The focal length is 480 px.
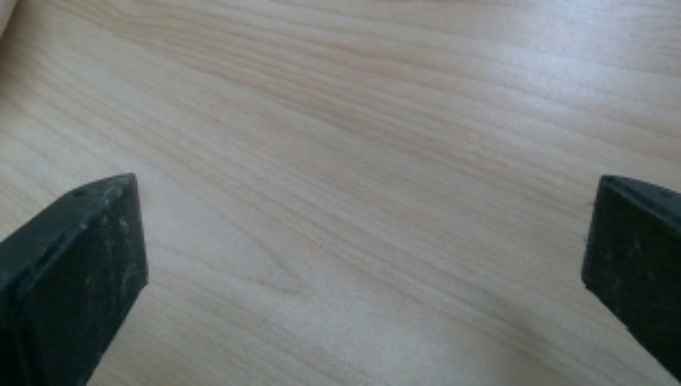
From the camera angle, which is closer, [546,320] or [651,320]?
[651,320]

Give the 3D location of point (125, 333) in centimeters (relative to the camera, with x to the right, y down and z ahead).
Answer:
(-4.8, 3.1, 10.6)

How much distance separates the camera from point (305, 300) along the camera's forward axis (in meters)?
0.112

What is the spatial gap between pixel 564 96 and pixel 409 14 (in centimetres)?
6.0

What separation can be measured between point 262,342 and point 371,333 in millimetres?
24

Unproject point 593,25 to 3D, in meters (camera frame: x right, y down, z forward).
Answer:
(0.090, -0.060, 0.171)

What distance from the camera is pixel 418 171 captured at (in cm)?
13.3

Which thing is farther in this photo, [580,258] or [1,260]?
[580,258]

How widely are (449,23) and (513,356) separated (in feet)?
0.373

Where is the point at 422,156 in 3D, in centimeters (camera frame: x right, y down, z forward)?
(2.3, -1.0, 13.6)

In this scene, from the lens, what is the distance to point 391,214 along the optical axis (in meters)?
0.125

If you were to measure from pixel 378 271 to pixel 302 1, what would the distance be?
0.357ft

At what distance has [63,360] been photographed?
0.065m

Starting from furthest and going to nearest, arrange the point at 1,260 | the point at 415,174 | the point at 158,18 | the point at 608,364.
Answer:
1. the point at 158,18
2. the point at 415,174
3. the point at 608,364
4. the point at 1,260

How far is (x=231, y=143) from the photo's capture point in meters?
0.136

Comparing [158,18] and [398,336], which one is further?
[158,18]

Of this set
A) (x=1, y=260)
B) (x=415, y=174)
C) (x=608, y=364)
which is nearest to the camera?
(x=1, y=260)

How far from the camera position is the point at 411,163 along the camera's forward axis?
135mm

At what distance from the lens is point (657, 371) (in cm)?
10.6

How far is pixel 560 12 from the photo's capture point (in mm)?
174

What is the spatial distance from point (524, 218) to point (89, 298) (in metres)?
0.101

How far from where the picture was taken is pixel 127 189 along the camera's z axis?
0.083 meters

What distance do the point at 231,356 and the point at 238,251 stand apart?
0.97 inches
